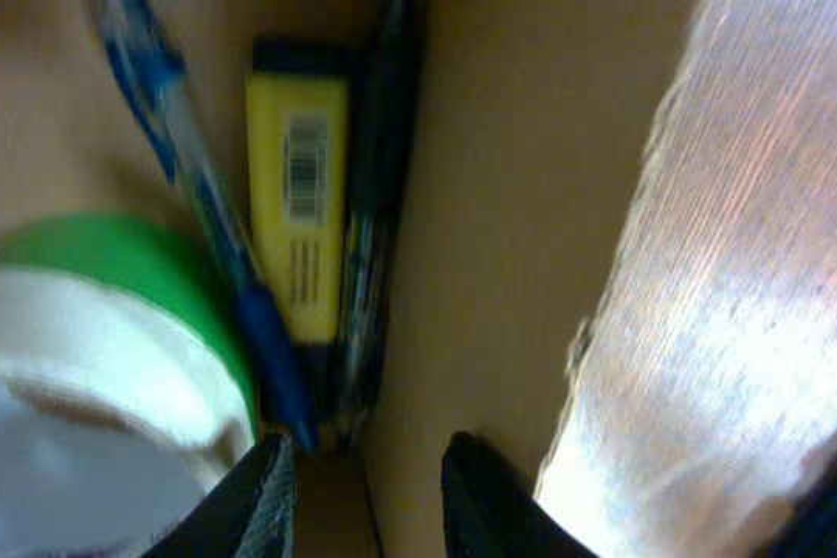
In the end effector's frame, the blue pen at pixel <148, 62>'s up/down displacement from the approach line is three inches up.
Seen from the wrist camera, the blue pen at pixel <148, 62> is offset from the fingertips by two inches to the left.
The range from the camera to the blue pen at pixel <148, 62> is five inches.
